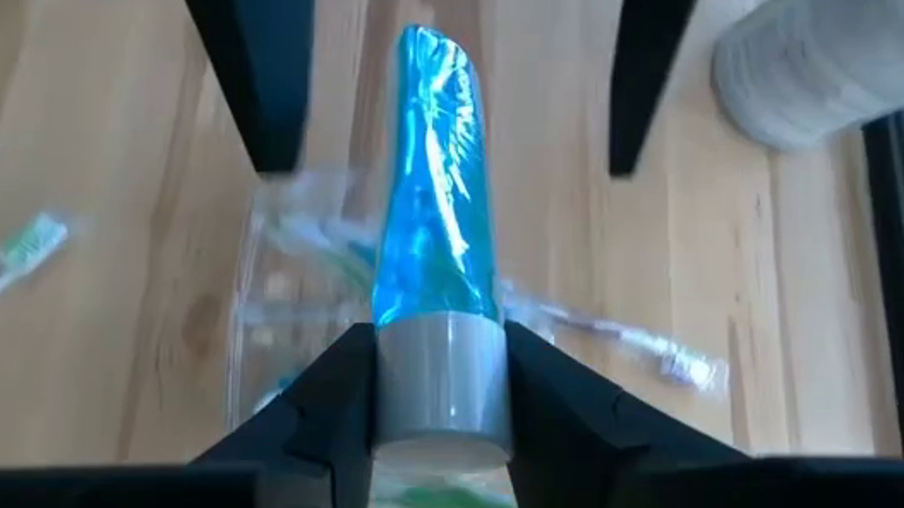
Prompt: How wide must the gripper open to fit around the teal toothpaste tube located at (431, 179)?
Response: 2.0 centimetres

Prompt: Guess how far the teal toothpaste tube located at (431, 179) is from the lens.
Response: 10.2 centimetres

